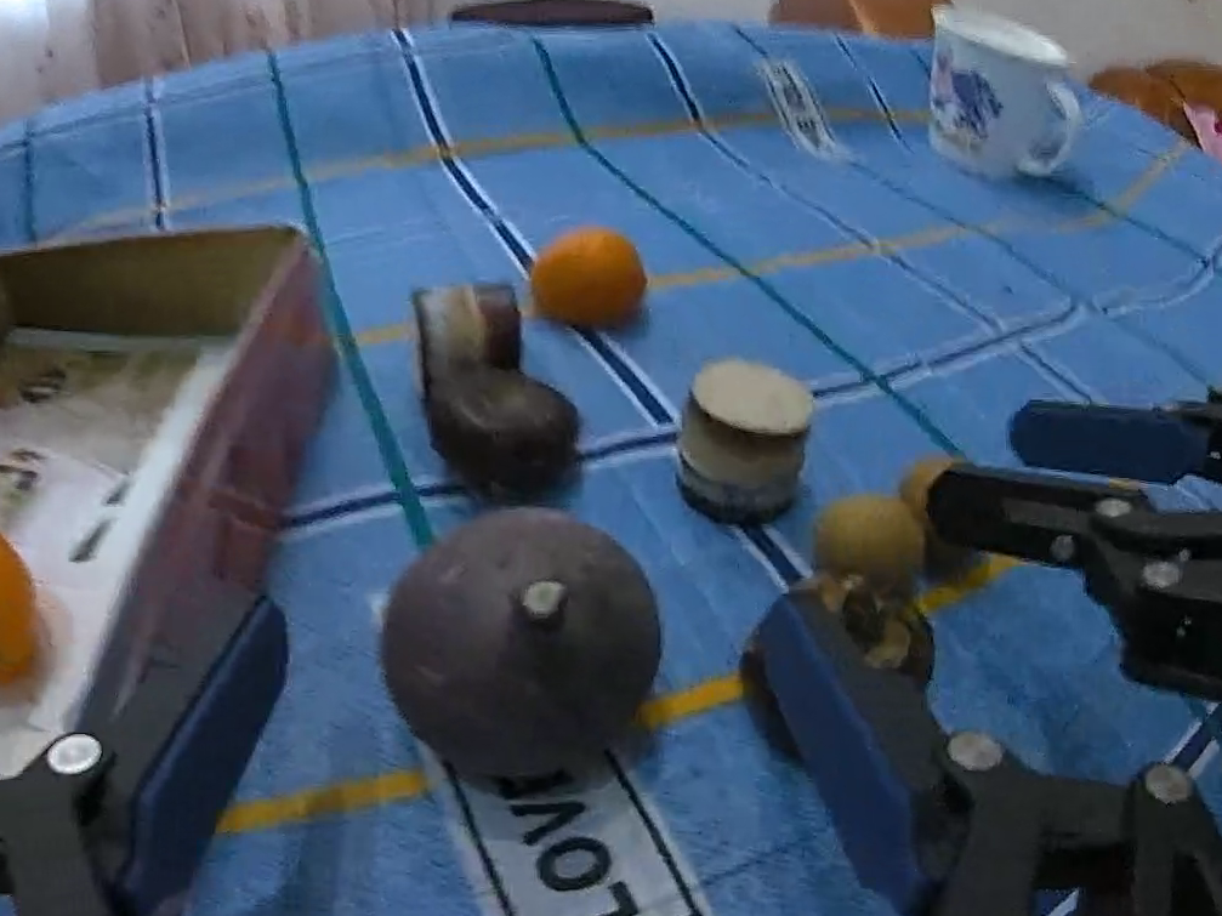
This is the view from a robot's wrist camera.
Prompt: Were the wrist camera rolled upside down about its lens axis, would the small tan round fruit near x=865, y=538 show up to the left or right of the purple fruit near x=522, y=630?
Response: Left.

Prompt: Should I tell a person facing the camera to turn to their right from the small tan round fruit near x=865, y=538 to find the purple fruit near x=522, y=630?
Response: Yes.

